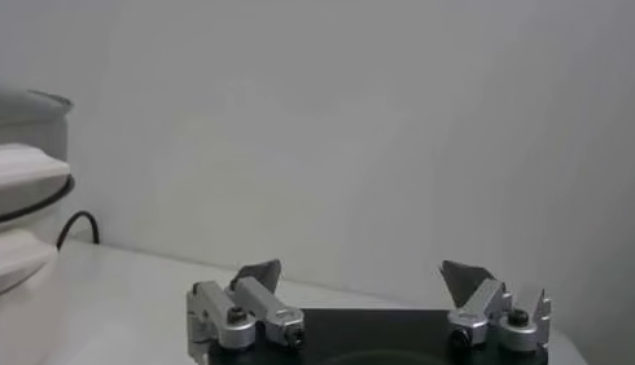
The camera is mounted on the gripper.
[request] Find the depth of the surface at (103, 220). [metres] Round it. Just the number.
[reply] 0.62
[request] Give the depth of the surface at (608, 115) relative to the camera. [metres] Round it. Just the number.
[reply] 0.44
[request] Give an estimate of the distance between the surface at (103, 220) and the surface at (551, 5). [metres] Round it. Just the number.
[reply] 0.64
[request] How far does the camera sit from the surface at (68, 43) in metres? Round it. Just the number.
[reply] 0.59
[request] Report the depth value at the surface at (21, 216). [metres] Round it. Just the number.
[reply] 0.30
